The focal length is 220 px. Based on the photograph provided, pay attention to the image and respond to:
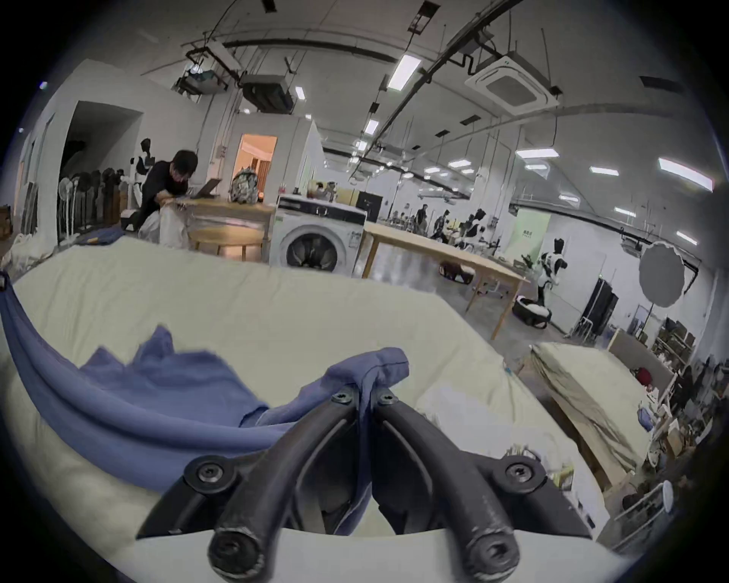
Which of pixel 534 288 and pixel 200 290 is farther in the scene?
pixel 534 288

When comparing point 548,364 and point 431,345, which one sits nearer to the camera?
point 431,345

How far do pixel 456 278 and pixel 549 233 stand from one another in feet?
8.013

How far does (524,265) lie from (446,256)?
3469 mm

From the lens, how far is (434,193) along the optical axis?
24.078ft

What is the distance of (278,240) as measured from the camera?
1359mm

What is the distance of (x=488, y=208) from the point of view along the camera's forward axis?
18.513 feet

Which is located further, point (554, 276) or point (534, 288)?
point (534, 288)

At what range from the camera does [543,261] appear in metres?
2.758

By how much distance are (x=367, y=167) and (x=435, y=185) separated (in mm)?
2615

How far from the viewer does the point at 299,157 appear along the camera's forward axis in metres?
5.240

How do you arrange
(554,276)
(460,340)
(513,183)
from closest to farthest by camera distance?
(460,340)
(554,276)
(513,183)

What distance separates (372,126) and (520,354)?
7.203m

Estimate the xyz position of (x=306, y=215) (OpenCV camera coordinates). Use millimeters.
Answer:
(-372, -492, 1307)

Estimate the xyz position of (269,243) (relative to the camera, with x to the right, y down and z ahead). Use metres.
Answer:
(-0.661, -0.338, 1.390)

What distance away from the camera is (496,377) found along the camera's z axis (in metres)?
0.517

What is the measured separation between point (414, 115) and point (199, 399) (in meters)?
9.625

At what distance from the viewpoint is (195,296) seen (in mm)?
498

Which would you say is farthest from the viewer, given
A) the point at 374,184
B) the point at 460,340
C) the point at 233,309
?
the point at 374,184

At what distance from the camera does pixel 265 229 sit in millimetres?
1504

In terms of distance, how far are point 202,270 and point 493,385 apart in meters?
1.008

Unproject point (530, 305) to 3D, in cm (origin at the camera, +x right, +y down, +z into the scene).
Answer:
(283.2, 23.9, 296.4)

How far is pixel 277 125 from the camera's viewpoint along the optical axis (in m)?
4.672
